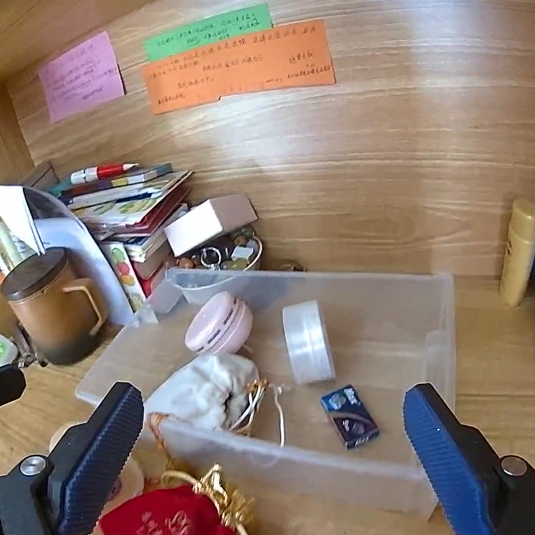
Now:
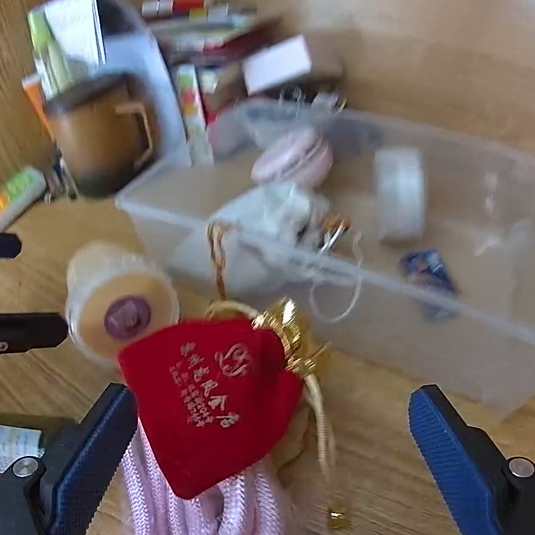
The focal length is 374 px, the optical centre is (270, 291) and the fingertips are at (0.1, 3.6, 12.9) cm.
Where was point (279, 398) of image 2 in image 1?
out of view
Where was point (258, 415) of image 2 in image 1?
out of view
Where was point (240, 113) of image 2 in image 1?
[170, 280]
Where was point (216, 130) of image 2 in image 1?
[153, 295]
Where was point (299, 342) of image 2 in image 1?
[228, 501]
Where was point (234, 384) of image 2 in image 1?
out of view
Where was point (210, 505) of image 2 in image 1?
out of view
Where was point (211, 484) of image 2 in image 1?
out of view
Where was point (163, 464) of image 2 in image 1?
out of view
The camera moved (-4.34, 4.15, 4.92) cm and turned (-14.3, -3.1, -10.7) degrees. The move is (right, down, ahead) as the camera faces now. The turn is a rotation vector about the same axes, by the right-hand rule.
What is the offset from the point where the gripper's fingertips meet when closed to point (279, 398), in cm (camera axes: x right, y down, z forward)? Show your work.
Same point in image 1: out of view, so can't triangulate
Depth ~ 14.4 cm
Right of the camera = (x - centre x) * depth / focal length = (279 - 270) * 14.4 / 374 = 0.3 cm
Down from the camera = (y - centre y) * depth / focal length = (398 - 291) * 14.4 / 374 = 4.1 cm
Offset = (right, down, depth) - fingertips = (0.3, 4.1, 14.4) - (0.1, 3.6, 12.9) = (0.2, 0.5, 1.5) cm
Would the fingertips close on that exact spot? maybe
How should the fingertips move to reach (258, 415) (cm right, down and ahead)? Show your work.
Same point in image 1: out of view, so can't triangulate
Depth ~ 13.6 cm
Right of the camera ~ -0.4 cm
Down from the camera ~ 4.7 cm
Offset = (right, down, depth) - fingertips = (-0.4, 4.7, 13.6) - (0.1, 3.6, 12.9) = (-0.5, 1.1, 0.7) cm
Would the fingertips close on that exact spot? maybe
